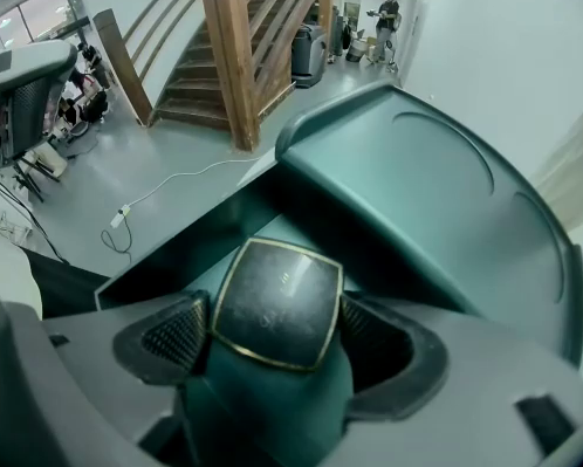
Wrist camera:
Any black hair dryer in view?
No.
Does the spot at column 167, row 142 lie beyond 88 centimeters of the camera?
Yes.
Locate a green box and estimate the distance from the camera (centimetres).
column 431, row 184, 7.7 centimeters
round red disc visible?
No.
